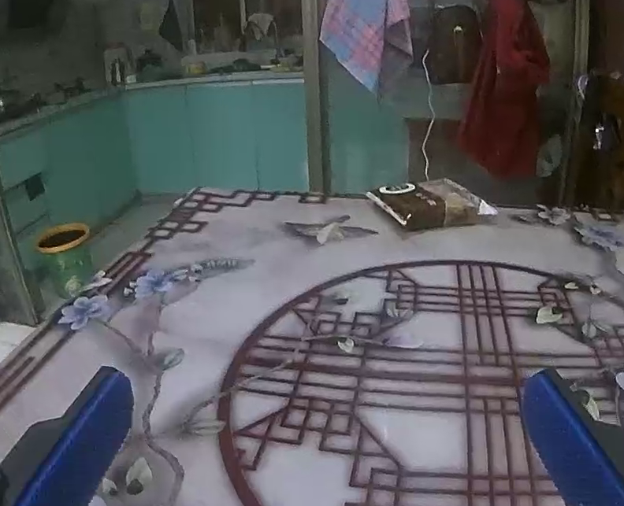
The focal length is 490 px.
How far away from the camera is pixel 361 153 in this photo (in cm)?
128.5

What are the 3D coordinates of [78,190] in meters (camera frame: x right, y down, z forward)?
(-1.246, -0.328, 2.354)

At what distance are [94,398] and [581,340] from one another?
1.431ft

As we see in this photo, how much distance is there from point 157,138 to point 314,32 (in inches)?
77.54

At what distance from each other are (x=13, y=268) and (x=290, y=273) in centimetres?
162.1

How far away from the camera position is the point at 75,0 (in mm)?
2696

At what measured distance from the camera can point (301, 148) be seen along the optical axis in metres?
2.68

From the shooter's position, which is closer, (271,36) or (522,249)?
(522,249)

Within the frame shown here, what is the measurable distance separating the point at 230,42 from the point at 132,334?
2.98 meters

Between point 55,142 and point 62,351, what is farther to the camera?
point 55,142

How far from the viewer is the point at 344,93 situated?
3.901 ft

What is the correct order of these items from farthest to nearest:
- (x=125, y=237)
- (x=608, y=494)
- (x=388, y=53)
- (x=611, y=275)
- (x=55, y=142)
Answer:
(x=125, y=237)
(x=55, y=142)
(x=388, y=53)
(x=611, y=275)
(x=608, y=494)

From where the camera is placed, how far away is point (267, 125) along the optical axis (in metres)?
2.65

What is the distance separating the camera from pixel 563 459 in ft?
0.28

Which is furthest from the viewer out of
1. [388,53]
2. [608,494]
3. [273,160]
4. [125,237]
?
[273,160]

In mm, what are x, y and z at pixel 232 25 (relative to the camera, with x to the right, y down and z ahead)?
(-541, -1521, 2967)

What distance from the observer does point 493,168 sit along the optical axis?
3.673ft

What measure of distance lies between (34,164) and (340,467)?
2.19 metres

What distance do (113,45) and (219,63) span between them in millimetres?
856

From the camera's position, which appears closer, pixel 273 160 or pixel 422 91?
pixel 422 91

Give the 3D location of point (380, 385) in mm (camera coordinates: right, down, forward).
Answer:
(55, 107, 379)

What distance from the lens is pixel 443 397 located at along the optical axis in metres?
0.36

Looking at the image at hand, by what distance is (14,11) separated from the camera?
6.746ft
